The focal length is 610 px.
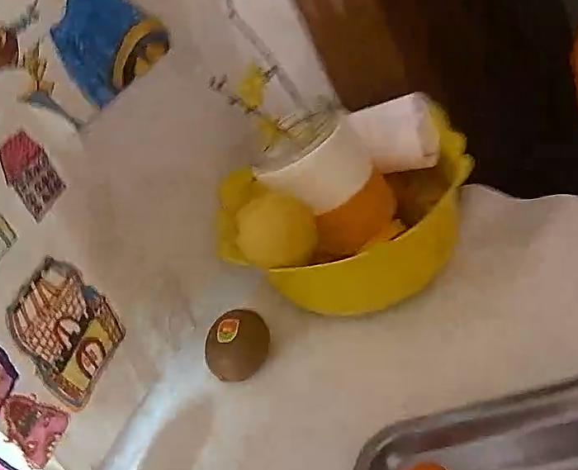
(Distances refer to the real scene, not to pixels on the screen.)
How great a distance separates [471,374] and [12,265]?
33.4 cm

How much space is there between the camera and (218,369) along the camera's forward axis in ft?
1.628

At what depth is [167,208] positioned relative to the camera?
0.516 metres

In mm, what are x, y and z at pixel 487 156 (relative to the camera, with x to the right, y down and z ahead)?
(233, -99, 705)

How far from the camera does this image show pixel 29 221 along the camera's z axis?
1.339ft

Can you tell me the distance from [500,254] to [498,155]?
268 mm

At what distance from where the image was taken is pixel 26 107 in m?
0.395

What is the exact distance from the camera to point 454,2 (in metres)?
0.619

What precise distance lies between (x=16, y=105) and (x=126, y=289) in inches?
6.70

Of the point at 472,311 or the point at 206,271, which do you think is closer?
the point at 472,311

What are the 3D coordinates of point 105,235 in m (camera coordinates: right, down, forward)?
(-0.140, -0.003, 0.460)

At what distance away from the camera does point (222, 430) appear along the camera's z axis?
475mm

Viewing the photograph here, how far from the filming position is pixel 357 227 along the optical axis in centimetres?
47.0

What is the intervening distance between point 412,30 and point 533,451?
379 mm

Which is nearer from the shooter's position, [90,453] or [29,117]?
[29,117]

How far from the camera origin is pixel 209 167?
0.546 m
